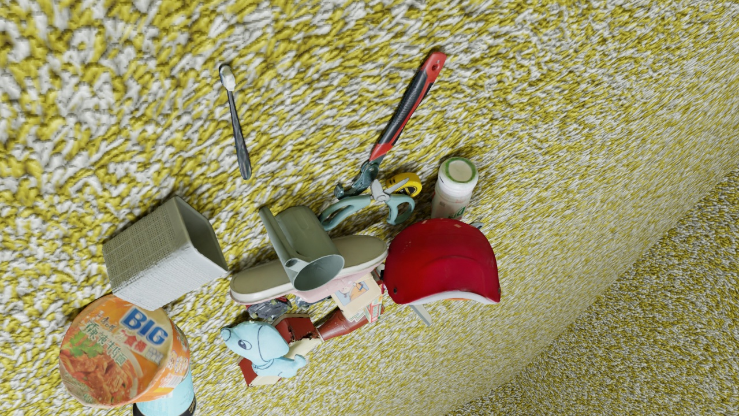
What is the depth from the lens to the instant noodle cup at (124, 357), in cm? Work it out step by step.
Edge pixels: (59, 352), (189, 352)
Real size across the view ≈ 18.2 cm
Size in the image = 189 - 59 = 130 px
Focal length ≈ 530 px
Distance from the camera = focal length * real size / size in the image = 530 * 18.2 / 130 = 74.2 cm
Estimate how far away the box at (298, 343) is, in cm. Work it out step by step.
Edge pixels: (245, 379), (310, 320)
Real size across the view ≈ 18.0 cm
Size in the image = sqrt((310 - 245)^2 + (379 - 320)^2) = 88 px
Distance from the camera = focal length * real size / size in the image = 530 * 18.0 / 88 = 108.4 cm
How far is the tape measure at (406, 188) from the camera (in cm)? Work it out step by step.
Edge pixels: (385, 180), (421, 189)
Real size across the view ≈ 6.2 cm
Size in the image = sqrt((421 - 385)^2 + (189 - 180)^2) = 37 px
Distance from the camera = focal length * real size / size in the image = 530 * 6.2 / 37 = 88.8 cm
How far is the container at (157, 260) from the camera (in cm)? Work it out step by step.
Edge pixels: (110, 282), (213, 229)
Real size across the view ≈ 14.4 cm
Size in the image = sqrt((213 - 110)^2 + (282 - 229)^2) = 116 px
Distance from the camera = focal length * real size / size in the image = 530 * 14.4 / 116 = 65.8 cm
